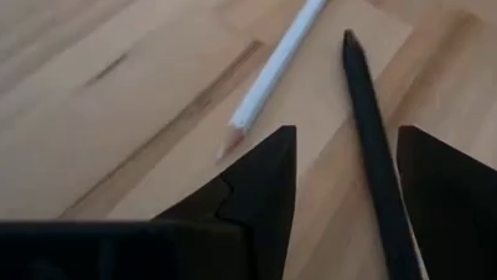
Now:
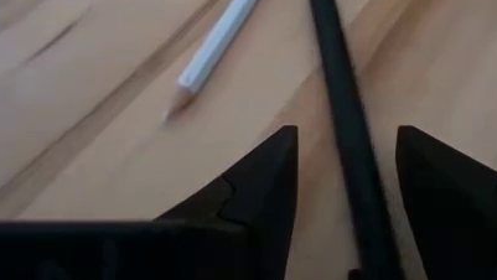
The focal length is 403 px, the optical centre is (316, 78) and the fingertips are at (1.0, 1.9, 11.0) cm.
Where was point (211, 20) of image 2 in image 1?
[256, 65]
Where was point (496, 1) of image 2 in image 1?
[495, 73]
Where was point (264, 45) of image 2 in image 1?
[303, 94]
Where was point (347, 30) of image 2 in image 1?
[375, 85]
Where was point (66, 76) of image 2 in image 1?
[122, 106]
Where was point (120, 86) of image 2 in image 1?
[175, 120]
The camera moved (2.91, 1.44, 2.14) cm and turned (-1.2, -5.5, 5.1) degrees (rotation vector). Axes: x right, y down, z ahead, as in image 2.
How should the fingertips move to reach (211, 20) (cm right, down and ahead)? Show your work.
Same point in image 1: (256, 65)
Lens distortion: small
Corrected for the turn = (256, 65) rotated by (1.2, 5.5, -5.1) degrees = (294, 60)
Parallax in x = 294 - 211 = 83 px
Pixels from centre = 294 - 316 = -22 px
Depth = (focal length * move right - pixels from centre * move ahead) / parallax = (403 * 2.91 - (-22) * 2.14) / 83 = (1172.73 - (-47.08)) / 83 = 1219.81 / 83 = 14.7 cm
Right of the camera = (x - centre x) * depth / focal length = (211 - 316) * 14.7 / 403 = -3.8 cm
Down from the camera = (y - centre y) * depth / focal length = (20 - 78) * 14.7 / 403 = -2.1 cm
From the fingertips = (right, down, depth) - fingertips = (-3.8, -2.1, 14.7) - (1.0, 1.9, 11.0) = (-4.8, -4.0, 3.7) cm
Between the fingers? no
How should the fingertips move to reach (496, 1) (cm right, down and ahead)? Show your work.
Same point in image 1: (495, 73)
Lens distortion: small
Corrected for the turn = (495, 73) rotated by (1.2, 5.5, -5.1) degrees = (542, 46)
Parallax in x = 542 - 496 = 46 px
Pixels from centre = 542 - 316 = 226 px
Depth = (focal length * move right - pixels from centre * move ahead) / parallax = (403 * 2.91 - 226 * 2.14) / 46 = (1172.73 - 483.64) / 46 = 689.09 / 46 = 15.0 cm
Right of the camera = (x - centre x) * depth / focal length = (496 - 316) * 15.0 / 403 = 6.7 cm
Down from the camera = (y - centre y) * depth / focal length = (1 - 78) * 15.0 / 403 = -2.9 cm
From the fingertips = (right, down, depth) - fingertips = (6.7, -2.9, 15.0) - (1.0, 1.9, 11.0) = (5.7, -4.8, 4.0) cm
Between the fingers? no
